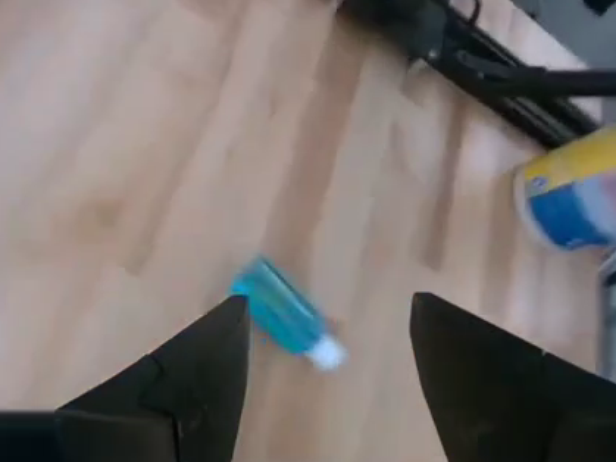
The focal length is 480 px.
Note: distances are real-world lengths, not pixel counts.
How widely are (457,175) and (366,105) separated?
0.118 metres

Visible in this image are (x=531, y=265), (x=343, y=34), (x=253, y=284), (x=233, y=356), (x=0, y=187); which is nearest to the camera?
(x=233, y=356)

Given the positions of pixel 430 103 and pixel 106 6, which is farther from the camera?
pixel 430 103

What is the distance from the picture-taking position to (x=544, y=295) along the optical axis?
49.7 centimetres

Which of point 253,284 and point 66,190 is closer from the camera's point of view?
point 66,190

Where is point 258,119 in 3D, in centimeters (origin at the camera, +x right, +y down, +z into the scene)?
(-4.0, -8.8, 37.9)

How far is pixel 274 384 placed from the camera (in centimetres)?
32.9

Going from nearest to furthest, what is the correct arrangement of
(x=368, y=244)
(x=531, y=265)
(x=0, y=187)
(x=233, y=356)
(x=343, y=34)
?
1. (x=233, y=356)
2. (x=0, y=187)
3. (x=368, y=244)
4. (x=343, y=34)
5. (x=531, y=265)

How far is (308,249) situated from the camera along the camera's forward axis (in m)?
0.370

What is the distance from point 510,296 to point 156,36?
39.4cm

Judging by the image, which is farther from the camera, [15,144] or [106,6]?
[106,6]

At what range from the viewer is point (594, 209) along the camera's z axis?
442 mm

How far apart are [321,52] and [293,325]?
250 millimetres

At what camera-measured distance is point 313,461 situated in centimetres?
32.8

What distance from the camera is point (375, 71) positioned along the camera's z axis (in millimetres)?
461

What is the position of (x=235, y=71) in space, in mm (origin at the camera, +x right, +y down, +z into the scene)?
(-58, -128, 381)

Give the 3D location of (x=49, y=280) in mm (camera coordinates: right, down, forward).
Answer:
(-154, 29, 277)

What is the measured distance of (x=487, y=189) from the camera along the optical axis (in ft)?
1.627

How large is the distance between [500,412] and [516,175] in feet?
1.627

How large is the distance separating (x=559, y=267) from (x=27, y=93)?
0.518m

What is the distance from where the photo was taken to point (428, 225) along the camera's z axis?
44.1 centimetres

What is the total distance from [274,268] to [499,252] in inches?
9.89

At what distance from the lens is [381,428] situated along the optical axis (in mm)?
361
